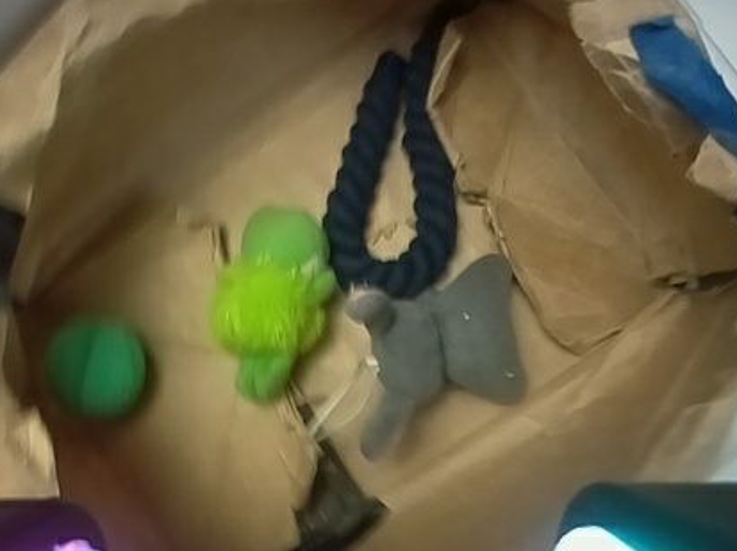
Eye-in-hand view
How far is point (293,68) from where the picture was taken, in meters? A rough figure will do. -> Roughly 0.27 m
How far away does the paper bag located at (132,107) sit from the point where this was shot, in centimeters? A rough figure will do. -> Roughly 25 cm
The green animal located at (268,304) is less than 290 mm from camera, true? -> Yes
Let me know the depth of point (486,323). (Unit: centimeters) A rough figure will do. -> Roughly 23 cm
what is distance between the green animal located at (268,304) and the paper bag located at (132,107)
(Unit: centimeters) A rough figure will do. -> Roughly 10 cm
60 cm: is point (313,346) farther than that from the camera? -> No
